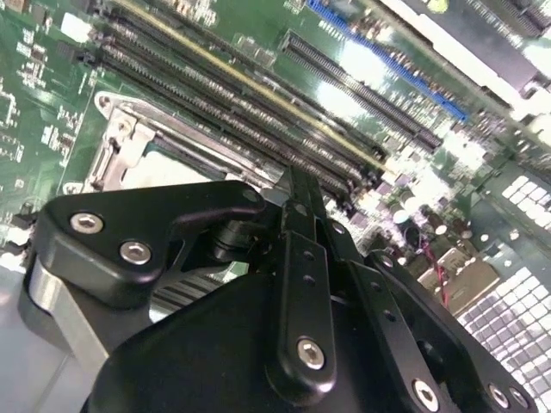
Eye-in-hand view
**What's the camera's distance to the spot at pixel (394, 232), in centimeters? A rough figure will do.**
Approx. 20 cm

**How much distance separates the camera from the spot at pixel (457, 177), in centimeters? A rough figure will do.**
Approx. 19 cm

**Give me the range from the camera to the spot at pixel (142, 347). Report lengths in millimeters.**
Approx. 57 mm

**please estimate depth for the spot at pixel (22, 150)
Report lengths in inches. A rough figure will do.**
Approx. 7 in

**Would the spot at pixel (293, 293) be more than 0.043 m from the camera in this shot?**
Yep

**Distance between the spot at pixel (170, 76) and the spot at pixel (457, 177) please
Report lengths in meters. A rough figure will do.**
Approx. 0.16 m

